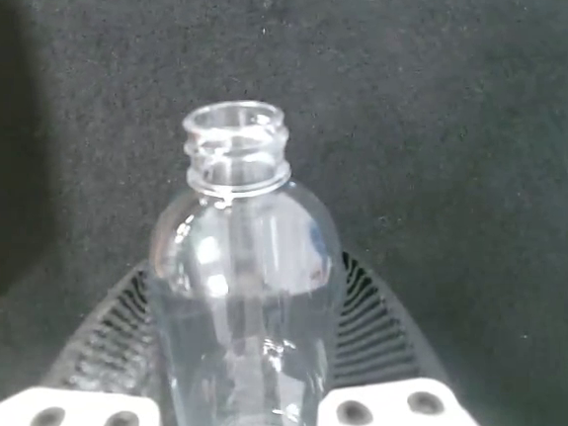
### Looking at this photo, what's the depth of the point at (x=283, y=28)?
The point at (x=283, y=28) sits about 20.0 centimeters away.

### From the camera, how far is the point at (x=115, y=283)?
17.8 centimeters from the camera.

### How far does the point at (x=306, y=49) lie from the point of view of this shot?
The depth is 19.8 centimeters.

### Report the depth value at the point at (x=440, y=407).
About 8.1 centimeters.

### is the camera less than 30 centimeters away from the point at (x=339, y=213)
yep

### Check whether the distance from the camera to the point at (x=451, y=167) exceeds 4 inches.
yep

